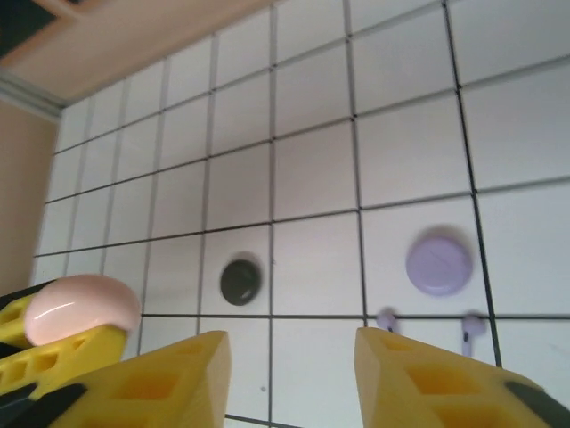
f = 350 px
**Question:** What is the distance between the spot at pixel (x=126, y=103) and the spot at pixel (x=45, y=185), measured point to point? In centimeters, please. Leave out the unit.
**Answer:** 24.6

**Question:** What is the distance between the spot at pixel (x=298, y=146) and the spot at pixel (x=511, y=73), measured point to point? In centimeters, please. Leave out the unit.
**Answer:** 20.7

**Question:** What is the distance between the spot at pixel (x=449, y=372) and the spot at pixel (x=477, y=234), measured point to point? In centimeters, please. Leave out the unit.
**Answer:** 24.9

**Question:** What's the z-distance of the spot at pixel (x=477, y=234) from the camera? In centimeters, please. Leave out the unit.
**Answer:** 28.4

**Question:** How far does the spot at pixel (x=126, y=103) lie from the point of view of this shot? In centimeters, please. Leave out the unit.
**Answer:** 59.4

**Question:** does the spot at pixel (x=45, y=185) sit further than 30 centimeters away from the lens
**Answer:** Yep.

